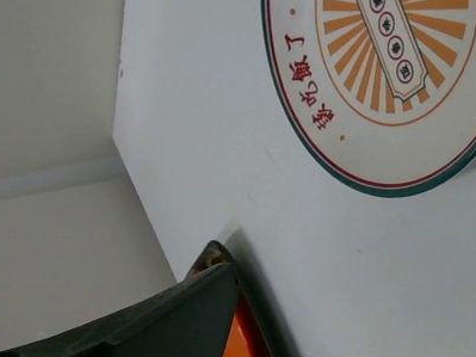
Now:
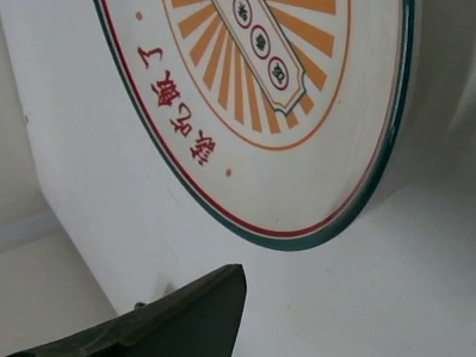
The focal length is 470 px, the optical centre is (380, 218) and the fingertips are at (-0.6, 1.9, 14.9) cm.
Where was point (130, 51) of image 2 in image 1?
[278, 36]
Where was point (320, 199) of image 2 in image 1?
[419, 164]
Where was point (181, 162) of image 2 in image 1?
[303, 124]
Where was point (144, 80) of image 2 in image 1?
[285, 59]
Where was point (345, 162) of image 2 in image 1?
[448, 140]
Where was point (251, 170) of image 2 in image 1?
[362, 137]
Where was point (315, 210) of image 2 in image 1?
[414, 171]
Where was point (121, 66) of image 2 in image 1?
[269, 45]
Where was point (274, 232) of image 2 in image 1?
[374, 182]
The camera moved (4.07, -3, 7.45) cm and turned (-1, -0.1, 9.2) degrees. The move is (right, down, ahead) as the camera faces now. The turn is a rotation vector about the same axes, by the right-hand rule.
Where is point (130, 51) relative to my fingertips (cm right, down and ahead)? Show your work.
Match in image 1: (278, 36)
Lens distortion: small
With the camera's turn undone = (278, 36) rotated by (1, 0.1, -9.2) degrees = (250, 45)
Shift in x = 250 - 130 = 120 px
Pixels from centre = 250 - 380 = -130 px
Depth = (focal length * move right - pixels from centre * move ahead) / shift = (470 * 4.07 - (-130) * 7.45) / 120 = (1912.9 - (-968.5)) / 120 = 2881.4 / 120 = 24.0 cm
Right of the camera ~ -12.9 cm
Down from the camera ~ -8.6 cm
From the fingertips = (right, down, depth) - fingertips = (-12.9, -8.6, 24.0) - (-0.6, 1.9, 14.9) = (-12.3, -10.5, 9.1) cm
Between the fingers? no
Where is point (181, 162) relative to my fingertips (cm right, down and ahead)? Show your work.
Match in image 1: (303, 124)
Lens distortion: small
With the camera's turn undone = (303, 124) rotated by (1, 0.1, -9.2) degrees = (289, 129)
Shift in x = 289 - 181 = 108 px
Pixels from centre = 289 - 380 = -91 px
Depth = (focal length * move right - pixels from centre * move ahead) / shift = (470 * 4.07 - (-91) * 7.45) / 108 = (1912.9 - (-677.95)) / 108 = 2590.85 / 108 = 24.0 cm
Right of the camera = (x - centre x) * depth / focal length = (181 - 380) * 24.0 / 470 = -10.2 cm
Down from the camera = (y - centre y) * depth / focal length = (162 - 218) * 24.0 / 470 = -2.9 cm
From the fingertips = (right, down, depth) - fingertips = (-10.2, -2.9, 24.0) - (-0.6, 1.9, 14.9) = (-9.6, -4.8, 9.1) cm
Between the fingers? no
